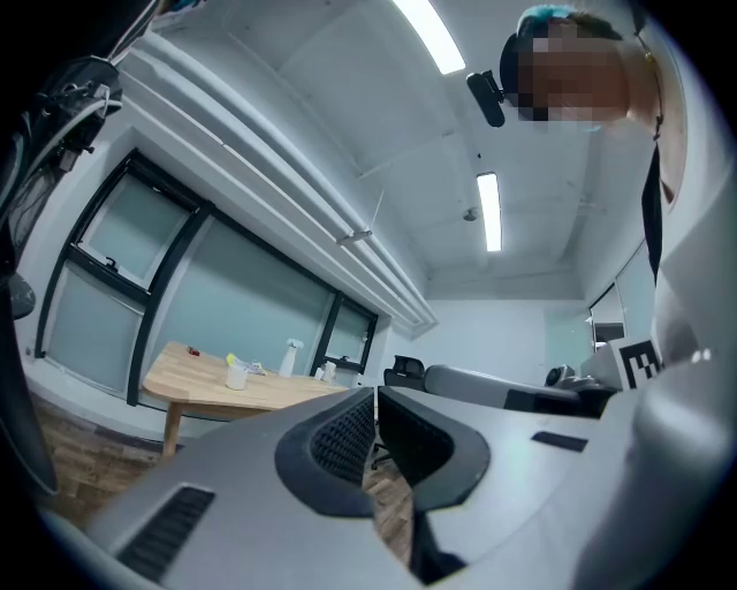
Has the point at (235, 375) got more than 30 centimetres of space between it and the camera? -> yes
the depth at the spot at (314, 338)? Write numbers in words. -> one hundred ninety-six centimetres
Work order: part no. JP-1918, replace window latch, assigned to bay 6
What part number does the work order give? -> JP-1918
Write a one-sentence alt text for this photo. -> A fisheye view from a gripper with grey jaws shows an office room with a wooden table by the windows and a person leaning in at the upper right.
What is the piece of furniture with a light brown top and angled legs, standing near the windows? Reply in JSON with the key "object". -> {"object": "table"}
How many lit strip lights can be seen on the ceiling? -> There are two lit strip lights on the ceiling.
